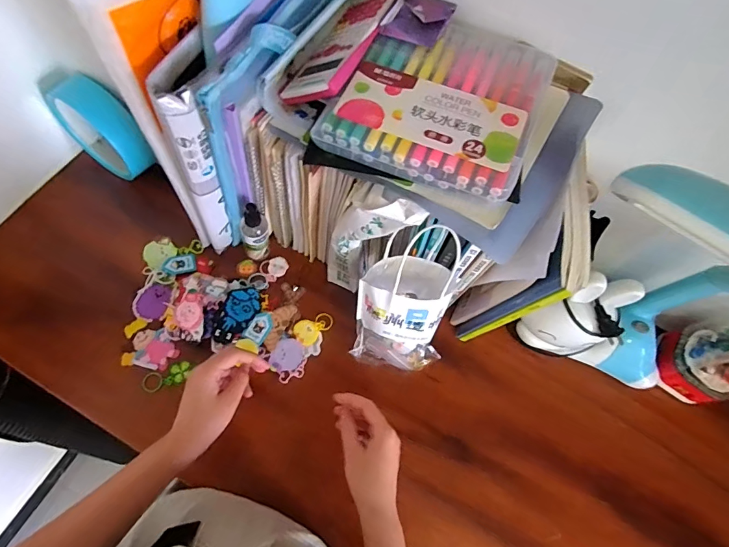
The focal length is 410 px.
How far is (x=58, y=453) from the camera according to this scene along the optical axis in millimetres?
1075

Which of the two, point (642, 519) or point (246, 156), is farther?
point (642, 519)

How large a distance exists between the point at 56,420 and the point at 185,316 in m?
0.40

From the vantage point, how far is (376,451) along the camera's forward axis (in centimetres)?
44.3

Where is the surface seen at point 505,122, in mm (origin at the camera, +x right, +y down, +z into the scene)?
(126, -136, 373)

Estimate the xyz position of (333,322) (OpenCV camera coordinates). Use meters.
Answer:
(-0.048, 0.073, 0.627)

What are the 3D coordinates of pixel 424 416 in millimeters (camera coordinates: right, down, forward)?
(82, 197, 580)

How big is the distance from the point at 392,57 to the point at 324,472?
1.668 ft

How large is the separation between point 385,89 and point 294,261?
336 millimetres

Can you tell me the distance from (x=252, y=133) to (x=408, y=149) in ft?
0.58

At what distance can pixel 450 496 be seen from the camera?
0.56 meters

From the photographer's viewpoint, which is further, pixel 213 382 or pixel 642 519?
pixel 642 519

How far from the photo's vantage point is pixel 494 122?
1.217ft

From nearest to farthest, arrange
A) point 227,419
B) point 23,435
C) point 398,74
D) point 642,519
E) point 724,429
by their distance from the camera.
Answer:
point 398,74, point 227,419, point 642,519, point 724,429, point 23,435

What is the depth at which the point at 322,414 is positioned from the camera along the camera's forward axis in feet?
1.91

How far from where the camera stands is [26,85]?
0.57m

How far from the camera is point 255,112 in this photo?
424mm

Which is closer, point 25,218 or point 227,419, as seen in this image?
point 227,419

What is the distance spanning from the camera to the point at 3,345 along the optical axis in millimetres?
628

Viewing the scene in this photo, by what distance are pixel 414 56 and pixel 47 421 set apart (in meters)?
0.83

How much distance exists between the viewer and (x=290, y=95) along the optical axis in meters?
0.42

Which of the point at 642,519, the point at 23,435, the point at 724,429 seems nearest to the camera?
the point at 642,519

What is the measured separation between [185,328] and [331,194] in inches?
11.61
